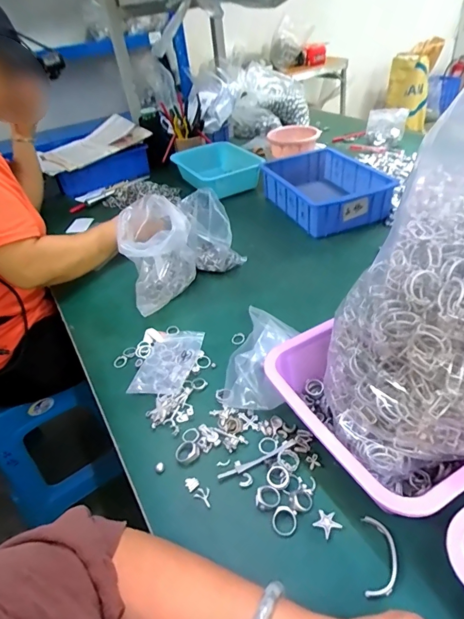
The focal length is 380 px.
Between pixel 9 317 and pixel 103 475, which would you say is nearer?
pixel 9 317

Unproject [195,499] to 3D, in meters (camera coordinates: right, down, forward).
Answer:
(-0.038, 0.201, 0.405)

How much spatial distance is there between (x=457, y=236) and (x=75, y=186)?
3.459ft

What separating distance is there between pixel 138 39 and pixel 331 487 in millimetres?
2566

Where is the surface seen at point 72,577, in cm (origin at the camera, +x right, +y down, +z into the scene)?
(-10.9, 18.2, 26.0)

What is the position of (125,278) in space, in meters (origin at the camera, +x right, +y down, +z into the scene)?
(-0.211, -0.062, 0.760)

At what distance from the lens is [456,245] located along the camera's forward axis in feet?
0.91

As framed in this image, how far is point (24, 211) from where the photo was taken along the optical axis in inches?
26.42

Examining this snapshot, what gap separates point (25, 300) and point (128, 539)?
0.60 metres

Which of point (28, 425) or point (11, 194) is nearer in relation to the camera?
point (11, 194)

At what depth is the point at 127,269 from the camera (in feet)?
2.58

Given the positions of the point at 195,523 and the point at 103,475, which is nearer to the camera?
the point at 195,523

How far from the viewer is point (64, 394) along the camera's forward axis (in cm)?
89.6

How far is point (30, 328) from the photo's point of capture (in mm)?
788

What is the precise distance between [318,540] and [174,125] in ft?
3.71

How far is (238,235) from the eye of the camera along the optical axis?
32.54 inches

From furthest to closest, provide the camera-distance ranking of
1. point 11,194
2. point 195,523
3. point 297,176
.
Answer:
point 297,176 → point 11,194 → point 195,523

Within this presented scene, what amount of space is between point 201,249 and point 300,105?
93.1cm

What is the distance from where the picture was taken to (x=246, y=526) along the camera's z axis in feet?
1.25

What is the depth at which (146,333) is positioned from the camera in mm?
607

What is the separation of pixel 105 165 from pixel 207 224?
553mm

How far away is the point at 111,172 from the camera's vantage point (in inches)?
44.18

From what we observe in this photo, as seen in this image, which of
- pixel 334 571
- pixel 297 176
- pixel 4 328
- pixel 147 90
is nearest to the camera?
pixel 334 571
